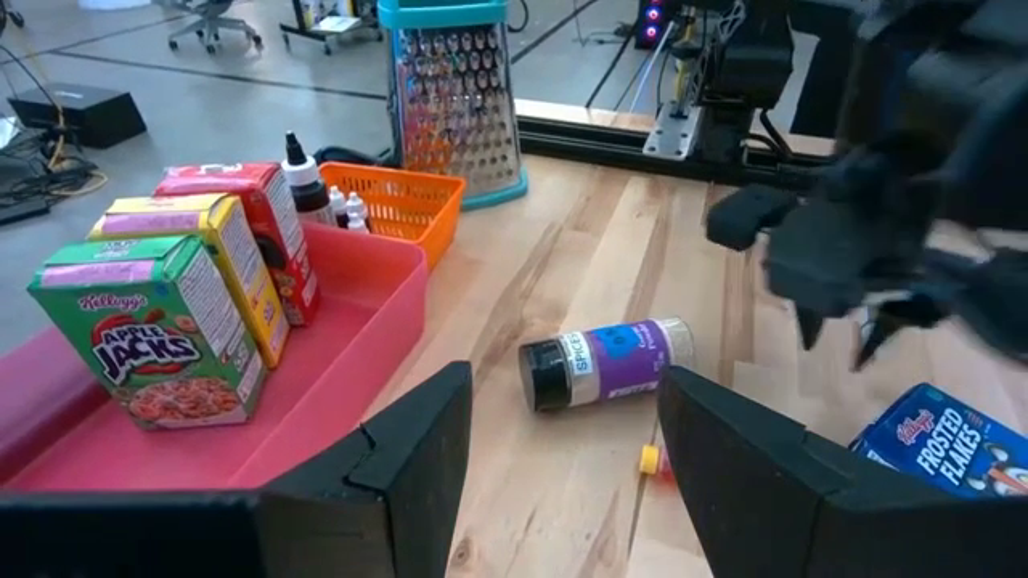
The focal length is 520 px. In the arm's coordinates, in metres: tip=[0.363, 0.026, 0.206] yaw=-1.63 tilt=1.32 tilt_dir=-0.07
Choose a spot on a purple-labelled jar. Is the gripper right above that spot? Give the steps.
Purple-labelled jar: at (603, 360)
Spot straight below the gripper: below the image
Offset right in the image ≈ 0.047 m
Offset up in the image ≈ 0.167 m
Image right, in the arm's axes = (cos(yaw), sin(yaw)) = (cos(-1.63), sin(-1.63)) = (-0.059, -0.998)
Image up, in the arm's axes = (-sin(yaw), cos(yaw)) = (0.998, -0.059)
Move = offset right × image right + offset up × image up = 0.047 × (-0.059, -0.998) + 0.167 × (0.998, -0.059) = (0.164, -0.057) m
Goal = tip + move = (0.363, 0.026) + (0.164, -0.057) = (0.527, -0.031) m
Distance to move = √(0.164² + (-0.057)²) = 0.174 m
Lined up (within 0.02 m)? 0.174 ≥ 0.02, so no
